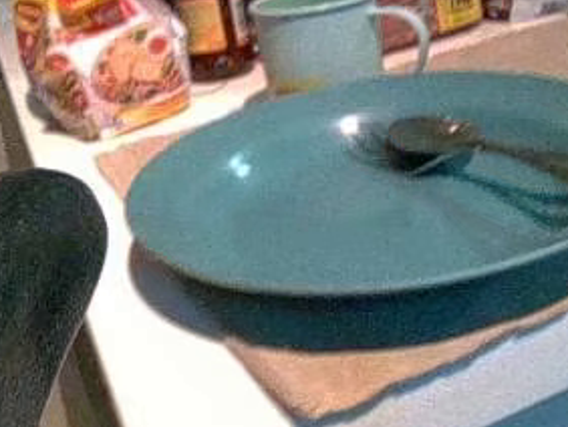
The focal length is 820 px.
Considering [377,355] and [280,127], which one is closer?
[377,355]

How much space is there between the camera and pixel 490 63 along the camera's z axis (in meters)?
0.576

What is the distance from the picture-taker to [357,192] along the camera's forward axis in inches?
16.12

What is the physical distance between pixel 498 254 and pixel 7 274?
0.284 m

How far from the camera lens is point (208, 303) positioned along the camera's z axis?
1.130ft

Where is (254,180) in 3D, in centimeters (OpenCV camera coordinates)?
(-1.5, -1.8, 42.7)

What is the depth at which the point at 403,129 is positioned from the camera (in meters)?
0.437

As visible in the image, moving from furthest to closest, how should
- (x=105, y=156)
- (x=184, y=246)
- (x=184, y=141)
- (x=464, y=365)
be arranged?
1. (x=105, y=156)
2. (x=184, y=141)
3. (x=184, y=246)
4. (x=464, y=365)

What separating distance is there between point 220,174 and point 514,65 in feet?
0.828

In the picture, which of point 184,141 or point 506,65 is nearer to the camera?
point 184,141

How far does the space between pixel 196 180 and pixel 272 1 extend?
179 mm

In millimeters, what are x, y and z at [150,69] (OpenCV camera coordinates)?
(-94, -101, 571)

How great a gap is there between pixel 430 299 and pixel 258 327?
0.217 feet

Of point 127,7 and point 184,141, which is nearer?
point 184,141

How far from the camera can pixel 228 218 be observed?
395mm

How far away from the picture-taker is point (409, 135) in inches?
16.85

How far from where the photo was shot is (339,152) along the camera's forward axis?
449 mm

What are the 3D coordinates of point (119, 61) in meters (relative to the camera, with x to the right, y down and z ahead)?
(-0.113, -0.105, 0.559)

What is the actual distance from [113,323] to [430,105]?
213 millimetres

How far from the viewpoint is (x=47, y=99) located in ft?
1.894

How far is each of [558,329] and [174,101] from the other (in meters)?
0.359

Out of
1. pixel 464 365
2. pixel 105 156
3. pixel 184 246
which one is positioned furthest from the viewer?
pixel 105 156

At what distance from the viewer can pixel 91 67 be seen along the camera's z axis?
0.549m
